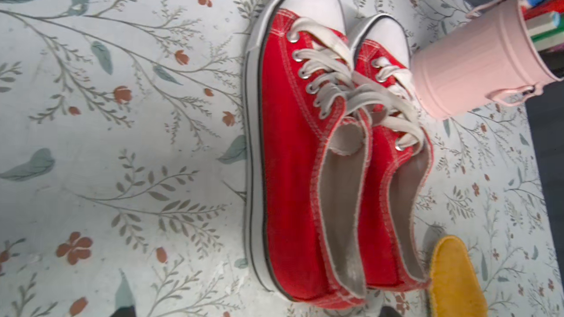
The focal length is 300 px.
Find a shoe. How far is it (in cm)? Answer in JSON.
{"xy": [401, 156], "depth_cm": 22.6}
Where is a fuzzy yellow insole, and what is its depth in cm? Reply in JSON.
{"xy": [459, 303], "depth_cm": 29.6}
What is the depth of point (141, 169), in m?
0.193
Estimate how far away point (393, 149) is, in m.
0.224
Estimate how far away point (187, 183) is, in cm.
20.5
